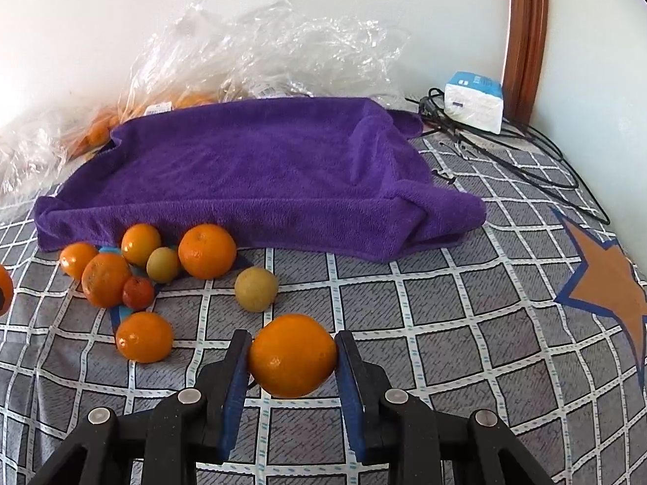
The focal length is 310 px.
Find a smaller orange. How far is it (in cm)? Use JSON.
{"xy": [293, 355], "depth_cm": 9.9}
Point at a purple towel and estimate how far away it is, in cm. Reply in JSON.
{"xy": [248, 173], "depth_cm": 28.0}
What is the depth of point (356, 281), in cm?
19.4
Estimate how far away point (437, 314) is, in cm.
17.1
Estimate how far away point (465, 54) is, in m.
0.392
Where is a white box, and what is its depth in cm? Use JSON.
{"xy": [474, 101], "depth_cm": 32.2}
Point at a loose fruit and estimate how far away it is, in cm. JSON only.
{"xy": [138, 294], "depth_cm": 18.4}
